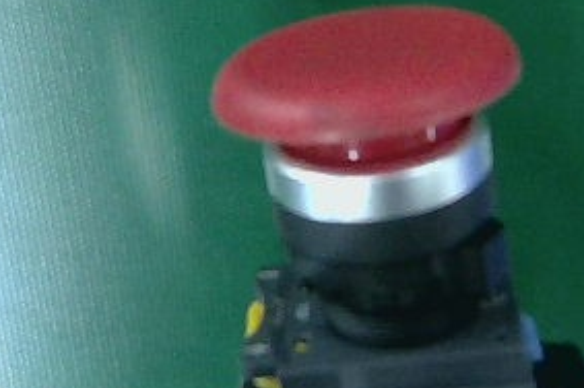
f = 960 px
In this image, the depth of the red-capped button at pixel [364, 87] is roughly 12.4 centimetres.
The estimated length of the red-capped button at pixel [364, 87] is 4.2 centimetres.
